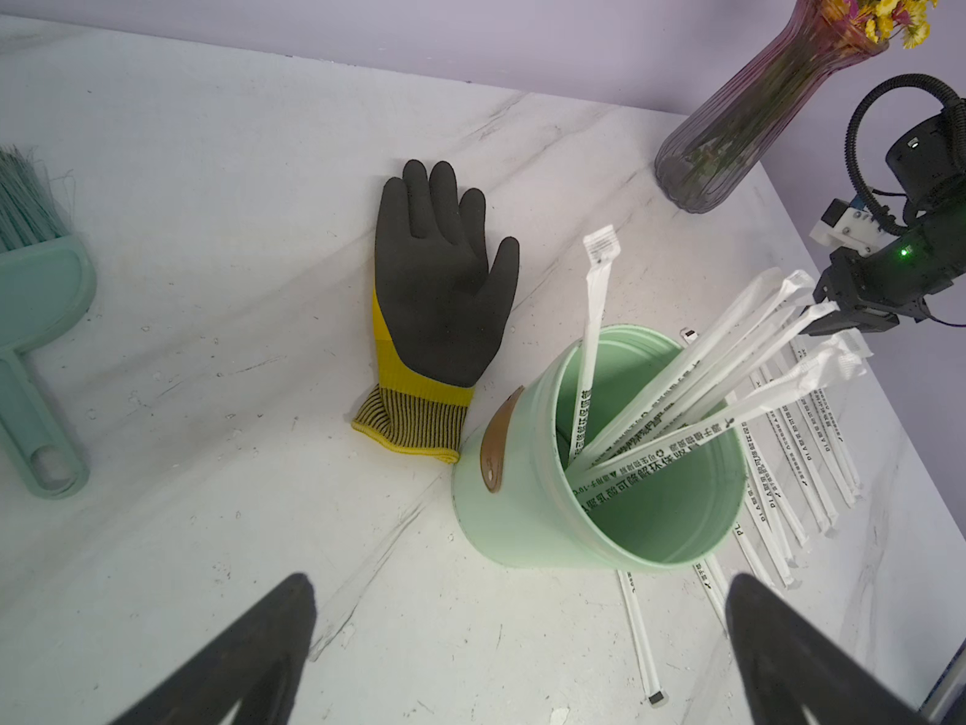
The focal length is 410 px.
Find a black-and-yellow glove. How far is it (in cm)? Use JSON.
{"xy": [443, 300], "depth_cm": 32.5}
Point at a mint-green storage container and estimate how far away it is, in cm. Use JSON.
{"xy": [529, 525], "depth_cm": 20.2}
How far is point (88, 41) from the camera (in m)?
0.299
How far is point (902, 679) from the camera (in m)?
0.405
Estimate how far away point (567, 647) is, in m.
0.287
